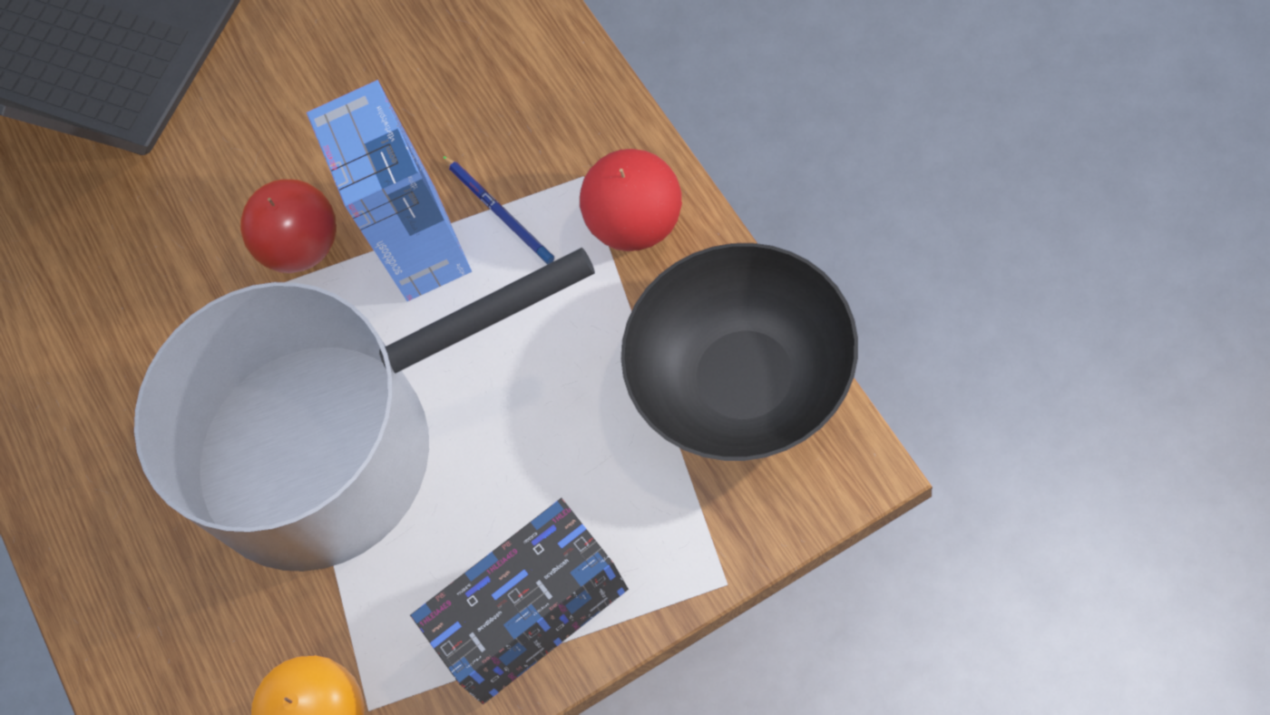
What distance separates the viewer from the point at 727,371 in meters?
1.28

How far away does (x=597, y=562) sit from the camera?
115.9cm

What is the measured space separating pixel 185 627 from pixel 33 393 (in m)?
0.26

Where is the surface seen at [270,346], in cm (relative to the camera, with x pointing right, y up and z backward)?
(-29.9, 0.9, -132.5)

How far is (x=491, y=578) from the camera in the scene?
3.826ft

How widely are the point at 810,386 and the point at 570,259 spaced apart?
221mm

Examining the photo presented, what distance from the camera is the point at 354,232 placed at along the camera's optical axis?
1388 mm

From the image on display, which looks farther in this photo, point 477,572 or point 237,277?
point 237,277

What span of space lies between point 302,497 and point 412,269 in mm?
203

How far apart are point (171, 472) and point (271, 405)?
0.11m

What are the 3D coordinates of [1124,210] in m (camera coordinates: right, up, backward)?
(0.656, 0.197, -2.167)

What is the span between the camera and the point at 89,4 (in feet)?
4.97

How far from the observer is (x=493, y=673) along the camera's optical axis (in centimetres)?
116.8

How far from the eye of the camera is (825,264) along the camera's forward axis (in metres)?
2.20

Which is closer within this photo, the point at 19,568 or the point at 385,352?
the point at 385,352

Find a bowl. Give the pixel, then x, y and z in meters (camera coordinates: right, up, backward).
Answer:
(739, 351), at (0.083, 0.005, -1.286)

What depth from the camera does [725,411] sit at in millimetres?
1267

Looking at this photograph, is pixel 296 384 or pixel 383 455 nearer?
pixel 383 455
